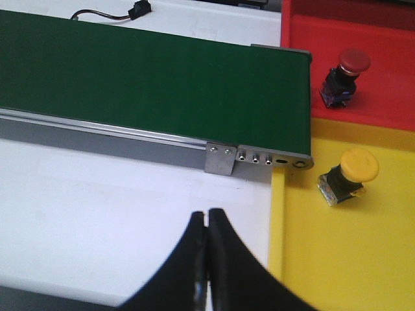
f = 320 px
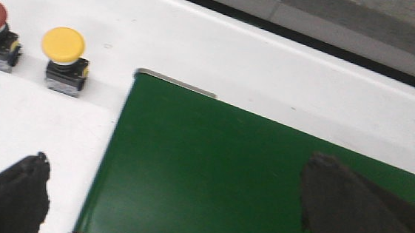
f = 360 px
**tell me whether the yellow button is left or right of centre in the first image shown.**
right

